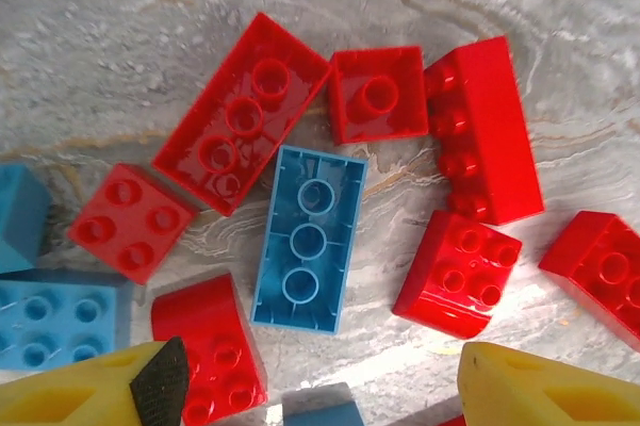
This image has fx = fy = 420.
### left/right + up/down from the gripper's centerline to the blue brick seen at [9, 202]
I need it in centimeters. Just the number. Count right and down as positive.
-10.0, -1.6

### Looking down the gripper's axis, how far ahead of the tips is the light blue lego seen at [320, 185], in centimeters? Just the number.
7.1

### Which way should you move, and how far in each direction, so you point directly at the light blue lego seen at [320, 185], in centimeters? Just the number. Use signs: + is right and down.
0.0, -1.4

### Quick check: fingertips to the blue brick seen at [9, 202], along the approach axis, how far, in centimeters? Just the number.
5.1

